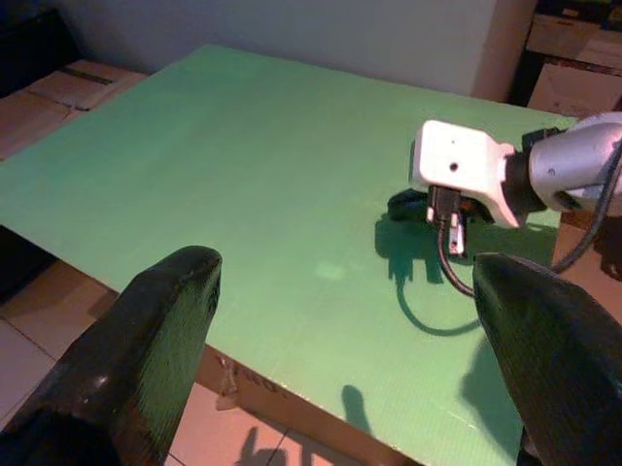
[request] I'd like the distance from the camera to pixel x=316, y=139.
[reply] About 48.6 cm.
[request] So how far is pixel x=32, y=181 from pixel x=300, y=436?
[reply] About 62.4 cm.
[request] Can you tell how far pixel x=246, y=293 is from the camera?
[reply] About 34.4 cm.
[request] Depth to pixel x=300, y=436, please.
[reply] About 76.3 cm.
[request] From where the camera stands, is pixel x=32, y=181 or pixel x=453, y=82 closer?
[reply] Pixel x=32, y=181.
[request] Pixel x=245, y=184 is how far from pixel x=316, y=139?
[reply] About 11.2 cm.
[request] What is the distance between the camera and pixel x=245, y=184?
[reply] About 43.5 cm.
